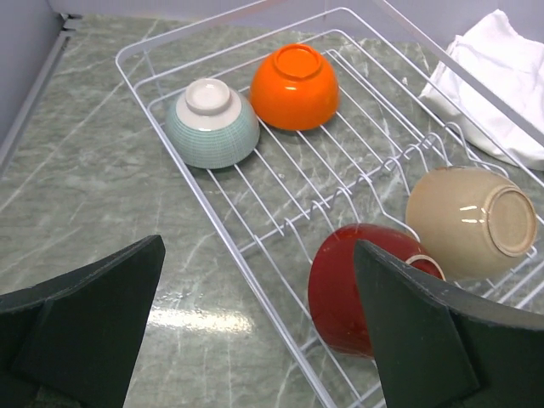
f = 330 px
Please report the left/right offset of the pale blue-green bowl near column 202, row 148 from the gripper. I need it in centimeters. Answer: 6.9 cm to the left
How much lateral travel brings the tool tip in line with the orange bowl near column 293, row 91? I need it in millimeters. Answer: 28 mm to the right
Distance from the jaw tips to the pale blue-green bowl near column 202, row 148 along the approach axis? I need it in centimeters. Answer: 19.1 cm
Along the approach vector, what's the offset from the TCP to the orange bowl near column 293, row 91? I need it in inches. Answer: 10.2 in
